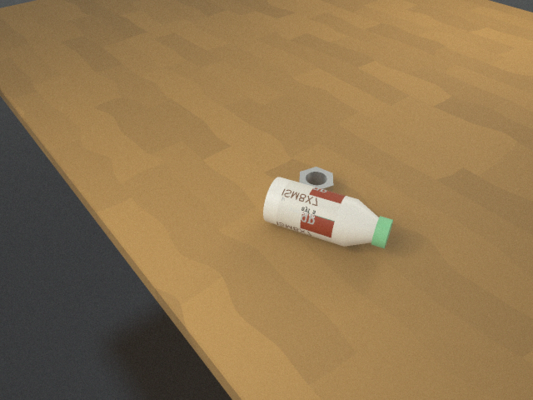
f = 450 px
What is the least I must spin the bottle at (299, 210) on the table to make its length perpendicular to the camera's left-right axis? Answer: 65°
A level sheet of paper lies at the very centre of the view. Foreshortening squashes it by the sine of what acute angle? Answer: 42°
